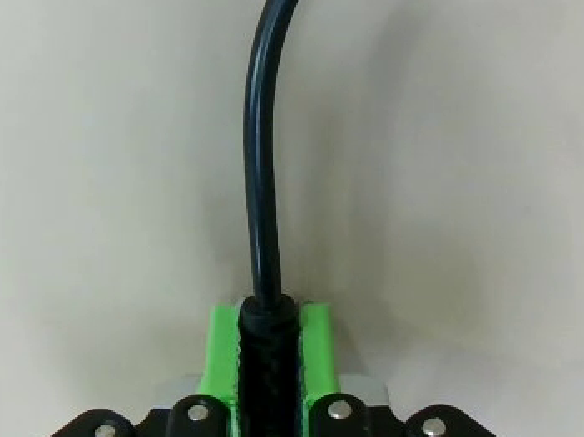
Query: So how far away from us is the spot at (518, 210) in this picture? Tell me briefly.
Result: Roughly 6.3 inches from the viewpoint.
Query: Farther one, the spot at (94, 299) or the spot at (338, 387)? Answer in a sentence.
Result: The spot at (94, 299) is more distant.
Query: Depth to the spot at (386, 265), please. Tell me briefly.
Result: About 6.5 inches from the camera.
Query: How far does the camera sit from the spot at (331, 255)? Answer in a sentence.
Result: The camera is 6.5 inches from the spot at (331, 255).
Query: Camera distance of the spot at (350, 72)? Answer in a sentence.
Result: That's 6.1 inches.
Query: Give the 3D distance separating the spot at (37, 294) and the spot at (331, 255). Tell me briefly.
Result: approx 3.5 inches
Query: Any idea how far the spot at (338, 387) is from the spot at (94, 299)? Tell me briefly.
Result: Around 3.4 inches, point to point.
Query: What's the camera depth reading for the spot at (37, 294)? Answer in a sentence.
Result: It's about 6.7 inches away.
